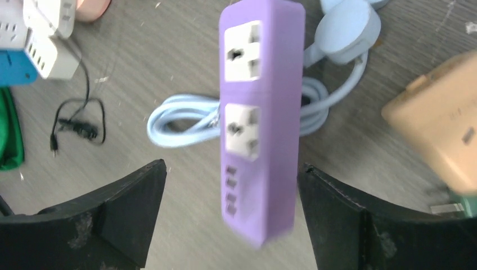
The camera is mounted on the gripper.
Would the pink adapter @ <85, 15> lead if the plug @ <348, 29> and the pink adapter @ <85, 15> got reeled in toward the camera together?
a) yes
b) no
b)
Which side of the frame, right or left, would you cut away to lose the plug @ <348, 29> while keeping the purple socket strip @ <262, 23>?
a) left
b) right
b)
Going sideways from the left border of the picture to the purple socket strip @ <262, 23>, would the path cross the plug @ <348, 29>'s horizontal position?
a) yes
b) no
b)
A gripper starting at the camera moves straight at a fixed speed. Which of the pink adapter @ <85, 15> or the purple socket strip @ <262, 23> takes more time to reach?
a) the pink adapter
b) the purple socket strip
a)
